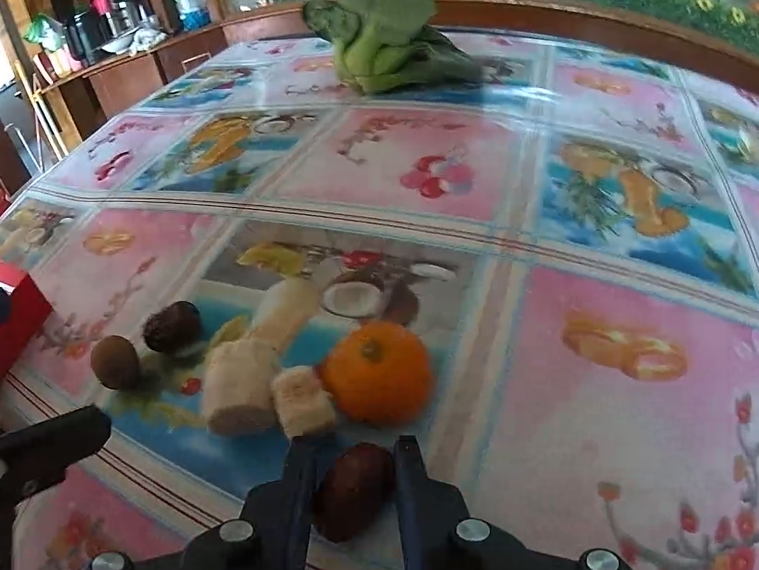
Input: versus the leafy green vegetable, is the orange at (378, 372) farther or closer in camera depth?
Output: closer
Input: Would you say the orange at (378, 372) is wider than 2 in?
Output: No.
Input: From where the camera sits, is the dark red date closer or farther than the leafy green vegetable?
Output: closer
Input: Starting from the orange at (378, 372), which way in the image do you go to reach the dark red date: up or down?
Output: down
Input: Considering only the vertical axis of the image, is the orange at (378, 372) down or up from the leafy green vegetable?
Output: down
